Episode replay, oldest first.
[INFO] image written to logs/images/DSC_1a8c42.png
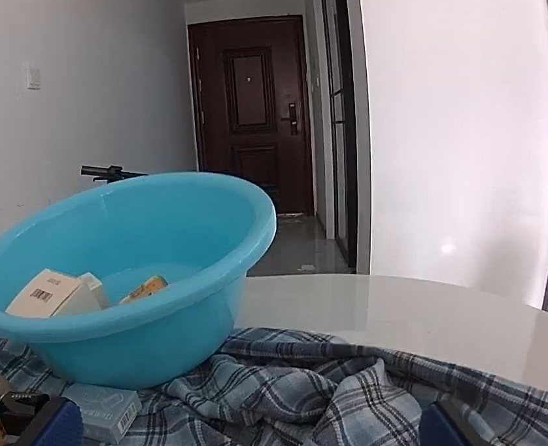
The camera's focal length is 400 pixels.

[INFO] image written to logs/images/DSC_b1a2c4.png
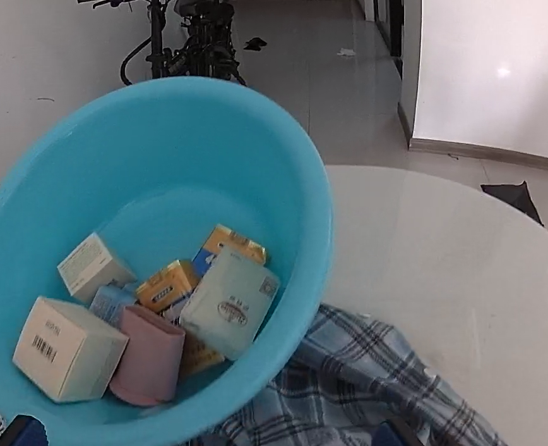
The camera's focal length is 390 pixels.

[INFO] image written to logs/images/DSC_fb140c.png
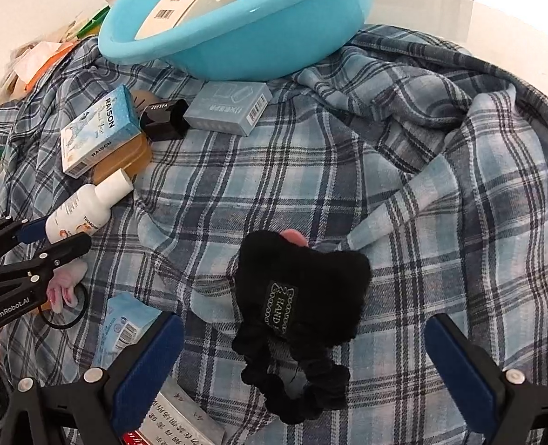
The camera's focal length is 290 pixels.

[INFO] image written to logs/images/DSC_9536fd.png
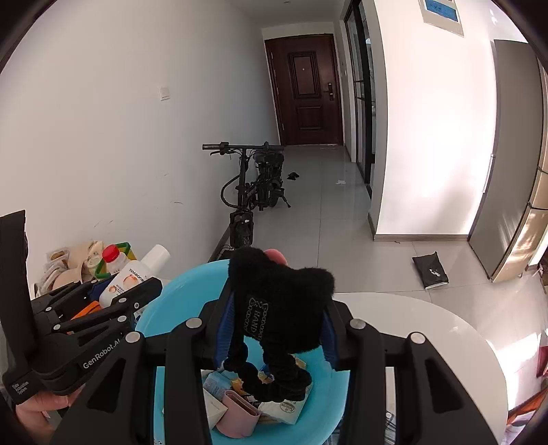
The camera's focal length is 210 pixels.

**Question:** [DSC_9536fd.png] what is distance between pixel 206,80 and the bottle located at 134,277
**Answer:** The distance is about 1.7 m.

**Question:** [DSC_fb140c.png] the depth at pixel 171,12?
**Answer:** It's about 0.2 m away.

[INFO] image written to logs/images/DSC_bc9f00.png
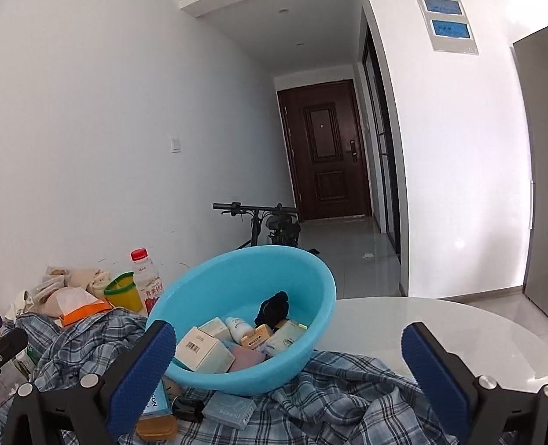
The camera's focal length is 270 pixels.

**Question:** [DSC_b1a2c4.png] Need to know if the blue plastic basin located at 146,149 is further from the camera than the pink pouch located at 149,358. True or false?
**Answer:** True

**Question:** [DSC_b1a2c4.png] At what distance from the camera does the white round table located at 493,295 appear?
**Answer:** Approximately 0.3 m.

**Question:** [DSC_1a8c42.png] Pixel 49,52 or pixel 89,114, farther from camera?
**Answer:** The more distant is pixel 89,114.

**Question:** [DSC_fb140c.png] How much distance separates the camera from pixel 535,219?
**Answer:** It's roughly 0.1 m from the lens.

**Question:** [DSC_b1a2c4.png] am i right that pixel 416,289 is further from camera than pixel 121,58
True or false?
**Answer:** False

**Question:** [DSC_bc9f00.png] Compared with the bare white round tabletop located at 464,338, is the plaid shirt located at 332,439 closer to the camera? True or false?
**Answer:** True

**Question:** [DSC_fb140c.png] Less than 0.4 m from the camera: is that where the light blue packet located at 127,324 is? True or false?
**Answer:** True

